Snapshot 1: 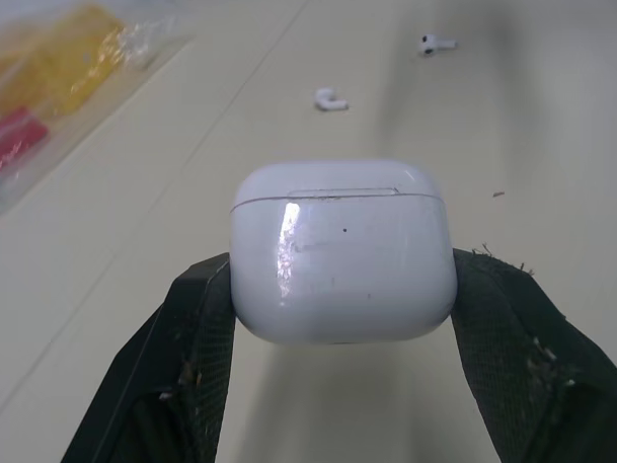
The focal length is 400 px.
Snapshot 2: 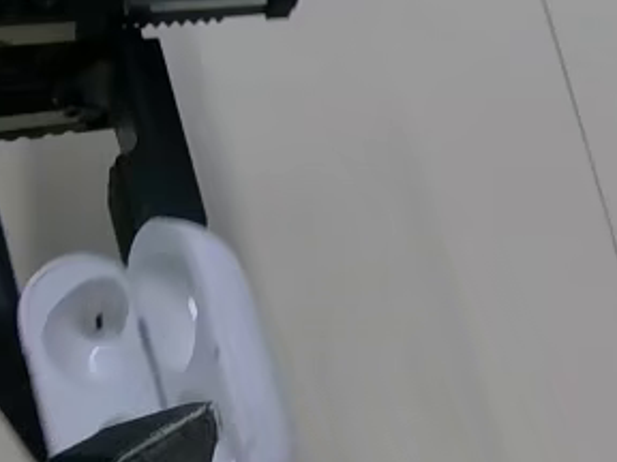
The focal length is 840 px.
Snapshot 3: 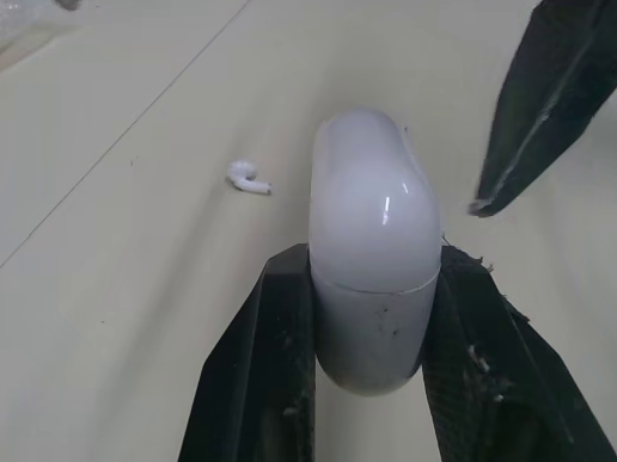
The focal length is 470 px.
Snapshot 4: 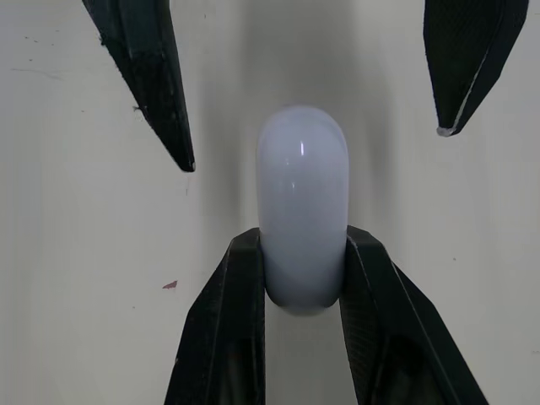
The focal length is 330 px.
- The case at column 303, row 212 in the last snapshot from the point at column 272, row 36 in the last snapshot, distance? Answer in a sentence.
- The Euclidean distance from the case at column 303, row 212 in the last snapshot to the point at column 272, row 36 in the last snapshot measures 141 mm.
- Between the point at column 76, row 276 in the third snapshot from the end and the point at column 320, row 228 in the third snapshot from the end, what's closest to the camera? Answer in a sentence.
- Of the point at column 76, row 276 in the third snapshot from the end and the point at column 320, row 228 in the third snapshot from the end, the one in front from the camera's view is the point at column 76, row 276 in the third snapshot from the end.
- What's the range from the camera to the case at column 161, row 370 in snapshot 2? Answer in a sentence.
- Seen from the camera, the case at column 161, row 370 in snapshot 2 lies at a depth of 131 mm.
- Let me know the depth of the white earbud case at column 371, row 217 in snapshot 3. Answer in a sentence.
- The camera's distance to the white earbud case at column 371, row 217 in snapshot 3 comes out to 67 mm.
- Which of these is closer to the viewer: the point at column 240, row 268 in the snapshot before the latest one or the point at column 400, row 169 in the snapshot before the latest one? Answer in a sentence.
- Between the point at column 240, row 268 in the snapshot before the latest one and the point at column 400, row 169 in the snapshot before the latest one, the one closer to the camera is the point at column 400, row 169 in the snapshot before the latest one.
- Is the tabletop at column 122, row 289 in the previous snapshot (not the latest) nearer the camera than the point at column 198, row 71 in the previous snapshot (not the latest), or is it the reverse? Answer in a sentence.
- Of the tabletop at column 122, row 289 in the previous snapshot (not the latest) and the point at column 198, row 71 in the previous snapshot (not the latest), the lower depth value goes to the tabletop at column 122, row 289 in the previous snapshot (not the latest).
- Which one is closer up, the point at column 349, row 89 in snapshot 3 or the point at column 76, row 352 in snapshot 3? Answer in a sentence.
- Of the point at column 349, row 89 in snapshot 3 and the point at column 76, row 352 in snapshot 3, the lower depth value goes to the point at column 76, row 352 in snapshot 3.
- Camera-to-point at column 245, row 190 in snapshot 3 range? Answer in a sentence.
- Measured from the camera, the point at column 245, row 190 in snapshot 3 is 278 mm away.
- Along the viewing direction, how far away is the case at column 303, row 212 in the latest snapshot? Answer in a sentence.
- The case at column 303, row 212 in the latest snapshot is at a depth of 69 mm.
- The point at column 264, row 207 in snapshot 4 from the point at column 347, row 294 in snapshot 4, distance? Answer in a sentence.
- A string stretched from the point at column 264, row 207 in snapshot 4 to the point at column 347, row 294 in snapshot 4 would measure 29 mm.
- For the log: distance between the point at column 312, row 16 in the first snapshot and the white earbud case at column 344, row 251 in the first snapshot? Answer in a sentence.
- The point at column 312, row 16 in the first snapshot and the white earbud case at column 344, row 251 in the first snapshot sit about 467 mm from each other.
